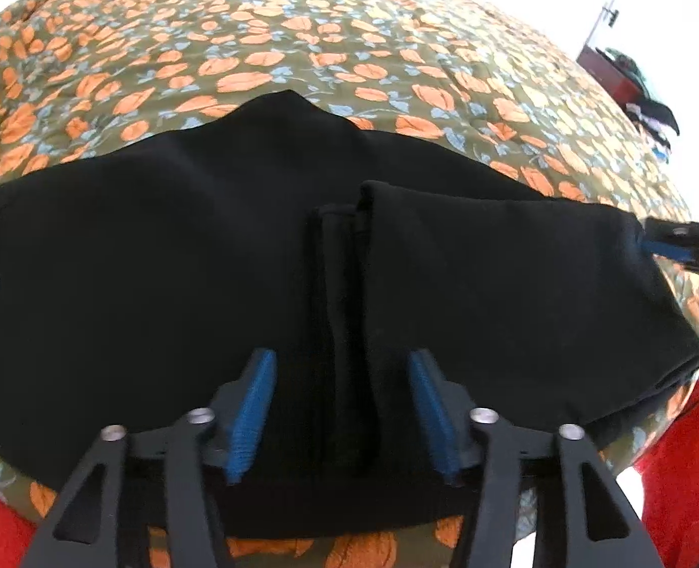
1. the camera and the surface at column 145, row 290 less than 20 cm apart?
Yes.
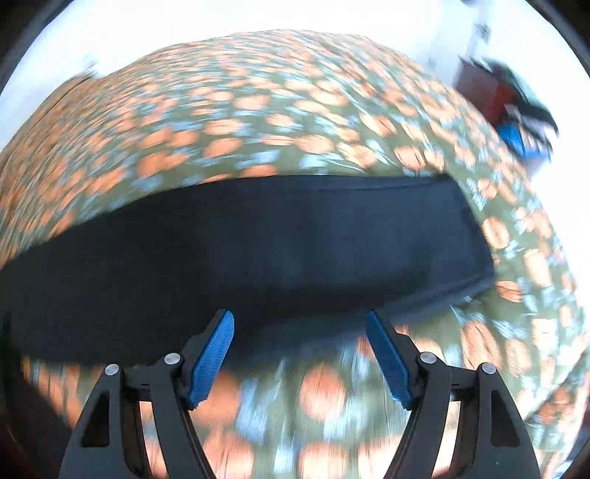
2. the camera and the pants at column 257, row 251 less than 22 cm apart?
Yes.
